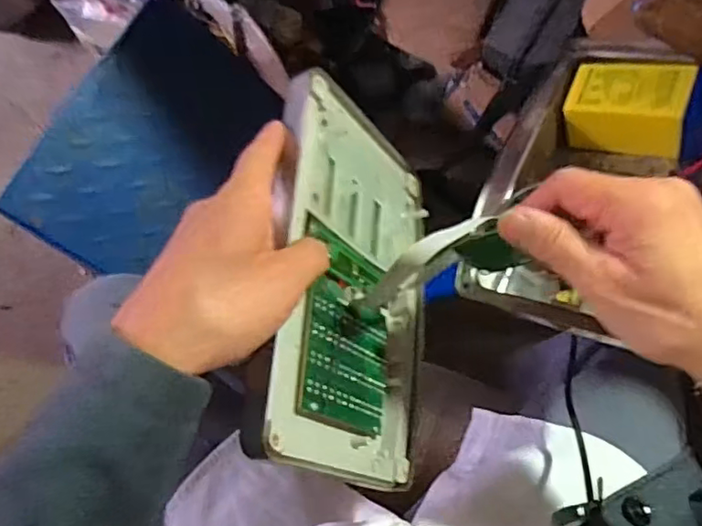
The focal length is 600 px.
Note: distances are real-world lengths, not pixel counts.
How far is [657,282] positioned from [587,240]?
4.2cm

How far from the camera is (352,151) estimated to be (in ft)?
1.332

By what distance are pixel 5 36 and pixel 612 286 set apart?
1.124 metres

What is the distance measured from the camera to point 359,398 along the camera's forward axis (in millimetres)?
369

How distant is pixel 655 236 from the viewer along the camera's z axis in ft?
0.911

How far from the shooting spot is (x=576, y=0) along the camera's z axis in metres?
0.767

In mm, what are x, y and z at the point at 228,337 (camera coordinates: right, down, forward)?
(-54, 33, 263)

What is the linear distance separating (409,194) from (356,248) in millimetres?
98

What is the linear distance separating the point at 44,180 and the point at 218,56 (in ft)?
0.899

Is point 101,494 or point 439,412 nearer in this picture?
point 101,494

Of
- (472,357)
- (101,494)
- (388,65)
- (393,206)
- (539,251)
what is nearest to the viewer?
(101,494)

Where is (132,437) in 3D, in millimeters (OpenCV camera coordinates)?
(-92, 74, 246)

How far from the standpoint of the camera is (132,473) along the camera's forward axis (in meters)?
0.252

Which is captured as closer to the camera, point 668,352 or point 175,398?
point 175,398

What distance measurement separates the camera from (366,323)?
392mm

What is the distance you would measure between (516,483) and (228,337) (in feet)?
0.893

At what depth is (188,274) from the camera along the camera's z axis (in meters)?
0.265

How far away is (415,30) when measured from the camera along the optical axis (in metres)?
0.929

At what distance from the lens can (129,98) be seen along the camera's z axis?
0.760 m

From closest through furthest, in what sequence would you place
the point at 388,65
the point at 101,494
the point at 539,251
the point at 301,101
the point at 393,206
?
the point at 101,494 → the point at 539,251 → the point at 301,101 → the point at 393,206 → the point at 388,65

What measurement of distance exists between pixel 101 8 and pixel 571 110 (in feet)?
2.464

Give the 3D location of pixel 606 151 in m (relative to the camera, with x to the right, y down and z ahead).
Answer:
(0.198, -0.086, 0.470)

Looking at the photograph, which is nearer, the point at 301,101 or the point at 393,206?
the point at 301,101
